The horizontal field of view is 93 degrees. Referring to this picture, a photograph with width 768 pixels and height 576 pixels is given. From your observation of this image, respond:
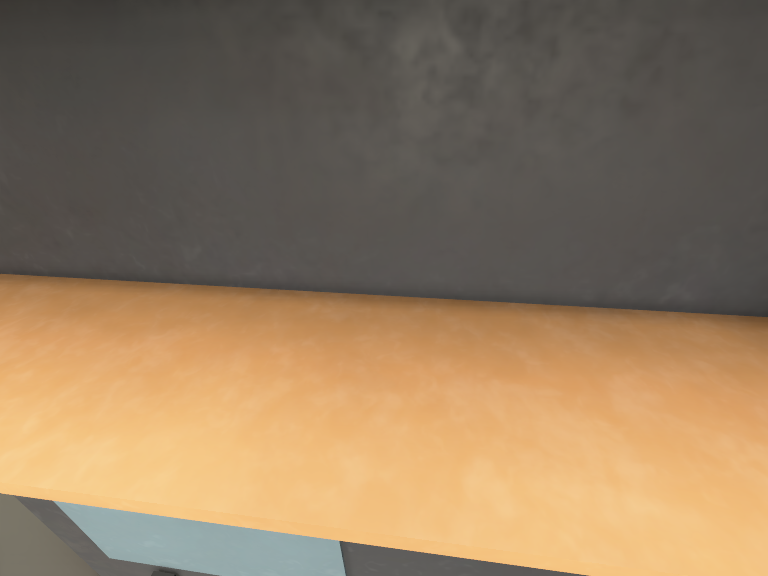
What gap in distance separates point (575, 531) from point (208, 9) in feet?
2.28

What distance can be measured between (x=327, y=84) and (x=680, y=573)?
620 millimetres

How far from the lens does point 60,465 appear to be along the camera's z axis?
0.39 metres

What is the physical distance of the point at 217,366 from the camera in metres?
0.51

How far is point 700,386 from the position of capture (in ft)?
1.51

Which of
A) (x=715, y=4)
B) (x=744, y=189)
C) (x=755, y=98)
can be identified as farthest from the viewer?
(x=744, y=189)

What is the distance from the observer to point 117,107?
528mm

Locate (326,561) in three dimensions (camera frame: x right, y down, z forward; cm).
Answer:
(-8.1, 38.5, 50.9)

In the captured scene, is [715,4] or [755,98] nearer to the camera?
[715,4]

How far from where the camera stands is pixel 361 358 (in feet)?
1.68

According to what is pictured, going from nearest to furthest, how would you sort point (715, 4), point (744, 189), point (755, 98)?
point (715, 4)
point (755, 98)
point (744, 189)

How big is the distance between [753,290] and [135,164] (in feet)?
3.21

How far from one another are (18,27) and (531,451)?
84.3cm

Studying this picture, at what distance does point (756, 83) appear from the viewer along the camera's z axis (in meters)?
0.42

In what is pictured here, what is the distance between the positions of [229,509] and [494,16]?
595 millimetres

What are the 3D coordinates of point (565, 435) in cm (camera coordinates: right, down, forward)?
(20.3, 16.5, 40.4)

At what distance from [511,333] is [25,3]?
2.618ft

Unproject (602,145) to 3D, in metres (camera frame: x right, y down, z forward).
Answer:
(0.286, -0.186, 0.473)

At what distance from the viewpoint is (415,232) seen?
573 mm

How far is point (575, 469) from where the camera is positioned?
37.1 cm

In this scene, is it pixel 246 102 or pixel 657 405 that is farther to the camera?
pixel 246 102

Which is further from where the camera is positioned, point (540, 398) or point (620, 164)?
point (620, 164)

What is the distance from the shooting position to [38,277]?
0.72 metres
